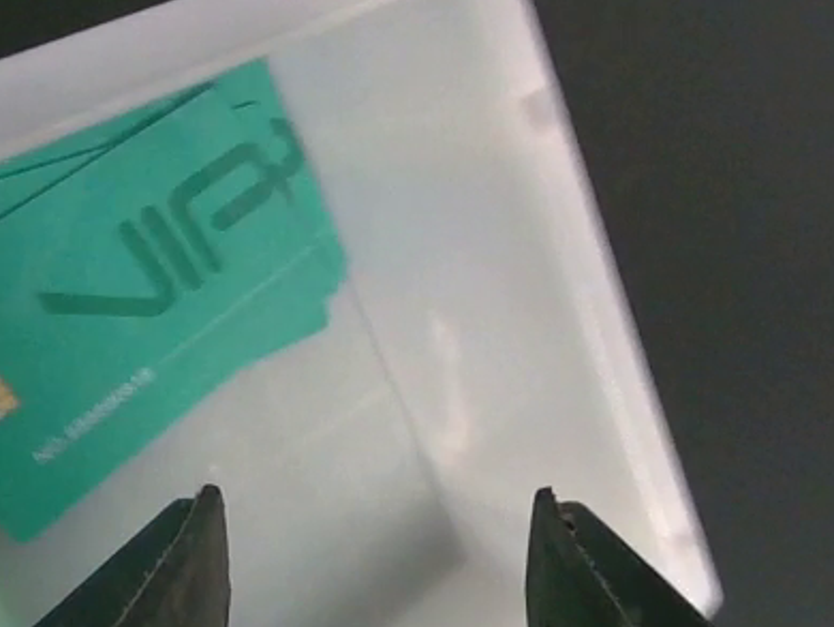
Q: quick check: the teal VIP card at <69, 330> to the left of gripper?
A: yep
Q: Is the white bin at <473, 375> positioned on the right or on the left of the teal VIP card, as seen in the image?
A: right
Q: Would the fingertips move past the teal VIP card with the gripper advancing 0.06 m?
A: nope
